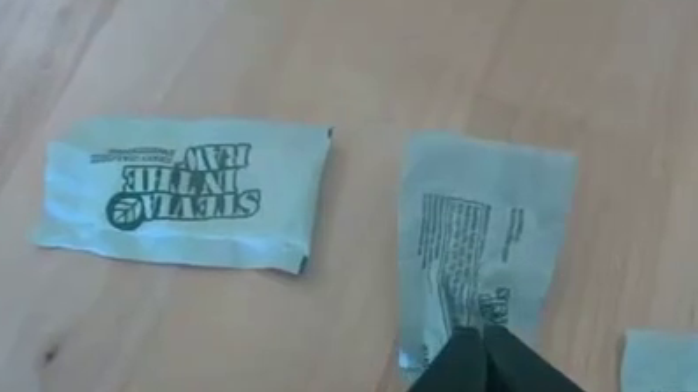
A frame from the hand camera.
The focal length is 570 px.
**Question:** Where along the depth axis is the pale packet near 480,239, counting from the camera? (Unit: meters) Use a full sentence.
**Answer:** The pale packet near 480,239 is at a depth of 0.115 m.

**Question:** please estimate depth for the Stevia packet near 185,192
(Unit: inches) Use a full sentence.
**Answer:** The Stevia packet near 185,192 has a depth from the camera of 4.9 in.

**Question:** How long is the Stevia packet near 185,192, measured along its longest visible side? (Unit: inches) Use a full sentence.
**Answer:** Tip to tip, the Stevia packet near 185,192 measures about 2.4 in.

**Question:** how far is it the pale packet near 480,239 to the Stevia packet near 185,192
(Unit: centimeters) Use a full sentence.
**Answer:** The real-world distance between the pale packet near 480,239 and the Stevia packet near 185,192 is approximately 6.5 cm.

